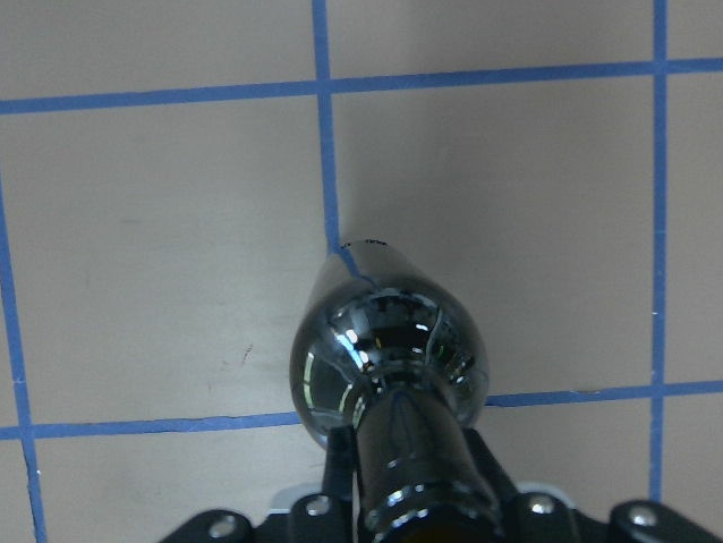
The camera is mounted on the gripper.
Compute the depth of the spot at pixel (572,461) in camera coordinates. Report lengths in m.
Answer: 0.408
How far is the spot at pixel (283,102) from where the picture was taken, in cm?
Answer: 37.2
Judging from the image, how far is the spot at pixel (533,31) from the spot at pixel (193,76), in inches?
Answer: 9.5
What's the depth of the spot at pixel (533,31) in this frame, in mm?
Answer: 368
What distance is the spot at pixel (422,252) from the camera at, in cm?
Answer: 38.6
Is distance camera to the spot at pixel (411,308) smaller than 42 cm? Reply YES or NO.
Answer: YES
